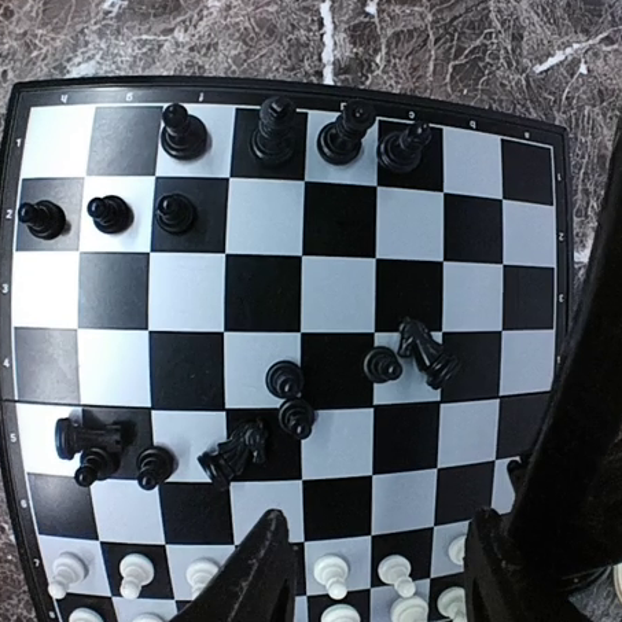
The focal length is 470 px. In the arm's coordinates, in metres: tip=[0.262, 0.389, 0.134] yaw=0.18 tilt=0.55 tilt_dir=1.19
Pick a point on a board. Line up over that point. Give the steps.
Board: at (142, 327)
Going straight down, the gripper lands at: (306, 426)
Gap right in the picture ≈ -0.066 m
Gap up in the picture ≈ 0.040 m
Picture right, in the arm's axes = (cos(yaw), sin(yaw)) = (cos(0.18), sin(0.18)) = (0.984, 0.179)
Picture up, in the arm's axes = (-sin(yaw), cos(yaw)) = (-0.179, 0.984)
Move = gap right · picture right + gap up · picture up = -0.066 · (0.984, 0.179) + 0.040 · (-0.179, 0.984) = (-0.072, 0.028) m
Goal = tip + move = (0.262, 0.389) + (-0.072, 0.028) = (0.190, 0.417) m
Distance to move = √((-0.072)² + 0.028²) = 0.077 m
Already lined up (within 0.02 m)? 0.077 ≥ 0.02, so no
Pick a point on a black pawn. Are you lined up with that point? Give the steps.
Black pawn: at (44, 217)
Going straight down, the gripper lands at: (306, 426)
Gap right in the picture ≈ -0.108 m
Gap up in the picture ≈ 0.084 m
Picture right, in the arm's axes = (cos(yaw), sin(yaw)) = (cos(0.18), sin(0.18)) = (0.984, 0.179)
Picture up, in the arm's axes = (-sin(yaw), cos(yaw)) = (-0.179, 0.984)
Move = gap right · picture right + gap up · picture up = -0.108 · (0.984, 0.179) + 0.084 · (-0.179, 0.984) = (-0.121, 0.063) m
Goal = tip + move = (0.262, 0.389) + (-0.121, 0.063) = (0.141, 0.452) m
Distance to move = √((-0.121)² + 0.063²) = 0.136 m
Lined up (within 0.02 m)? 0.136 ≥ 0.02, so no
